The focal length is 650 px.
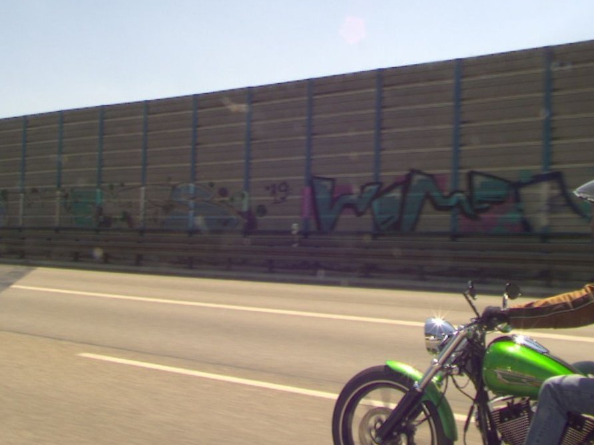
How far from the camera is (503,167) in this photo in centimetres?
1449

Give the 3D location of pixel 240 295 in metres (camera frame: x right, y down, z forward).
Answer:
(-1.07, 1.32, 12.29)

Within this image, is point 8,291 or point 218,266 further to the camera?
point 218,266

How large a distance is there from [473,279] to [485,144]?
2.97 m

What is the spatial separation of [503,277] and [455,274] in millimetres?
1042

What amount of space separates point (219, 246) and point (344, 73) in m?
5.35

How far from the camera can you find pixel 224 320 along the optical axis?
942cm

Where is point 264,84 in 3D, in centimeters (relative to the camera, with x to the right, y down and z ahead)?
(-91, -367, 1805)

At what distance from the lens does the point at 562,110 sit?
1385cm

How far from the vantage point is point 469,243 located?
13635 mm

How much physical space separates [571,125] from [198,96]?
1051cm

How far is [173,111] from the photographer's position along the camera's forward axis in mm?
19900

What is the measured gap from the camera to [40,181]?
23153mm

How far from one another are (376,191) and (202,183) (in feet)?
18.6

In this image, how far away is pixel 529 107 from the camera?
560 inches

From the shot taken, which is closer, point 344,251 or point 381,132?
point 344,251

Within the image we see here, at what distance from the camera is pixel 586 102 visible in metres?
13.6

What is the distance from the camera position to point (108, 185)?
21.3 metres

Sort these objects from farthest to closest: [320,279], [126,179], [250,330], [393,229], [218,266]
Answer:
[126,179] → [218,266] → [393,229] → [320,279] → [250,330]

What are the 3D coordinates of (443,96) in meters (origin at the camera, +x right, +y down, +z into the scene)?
(3.44, -2.86, 15.30)

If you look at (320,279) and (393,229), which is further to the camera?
(393,229)

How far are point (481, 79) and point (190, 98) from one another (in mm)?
8819

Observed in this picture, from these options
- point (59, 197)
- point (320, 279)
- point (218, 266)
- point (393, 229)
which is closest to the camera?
point (320, 279)
